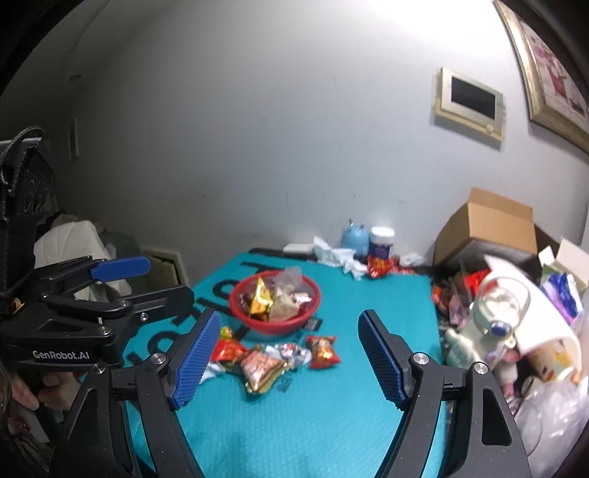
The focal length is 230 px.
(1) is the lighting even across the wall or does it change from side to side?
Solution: it changes, with the wall brighter towards the upper right and dimmer on the left.
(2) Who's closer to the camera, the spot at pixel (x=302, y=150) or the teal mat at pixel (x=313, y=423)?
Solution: The teal mat at pixel (x=313, y=423).
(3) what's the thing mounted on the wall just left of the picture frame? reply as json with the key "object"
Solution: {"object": "wall panel with a dark screen"}
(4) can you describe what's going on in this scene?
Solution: a dark gripper with blue pads is reaching over a table covered in a bright cloth, where shiny wrapped packets sit in and around a red bowl. a cardboard box and a pile of mixed clutter are off to the right, with a plain pale wall behind.
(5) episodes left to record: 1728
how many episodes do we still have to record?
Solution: 1728 episodes
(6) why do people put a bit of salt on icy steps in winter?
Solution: salt lowers the freezing point of water, so the ice melts and the steps get less slippery.
